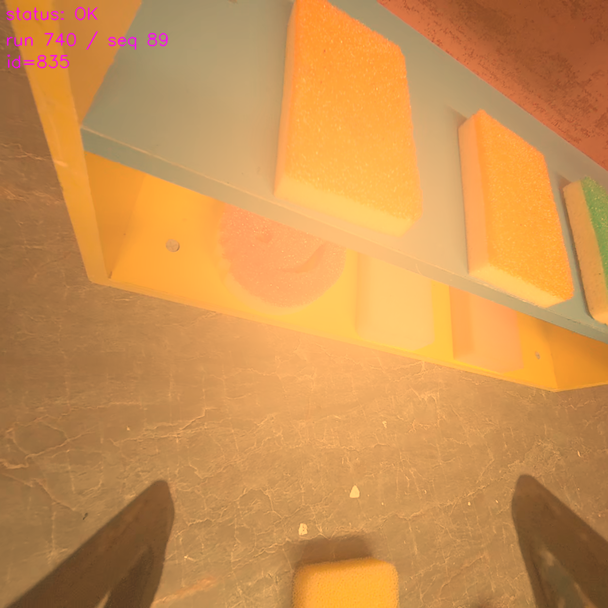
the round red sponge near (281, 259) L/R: left
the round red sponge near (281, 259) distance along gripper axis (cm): 18.2
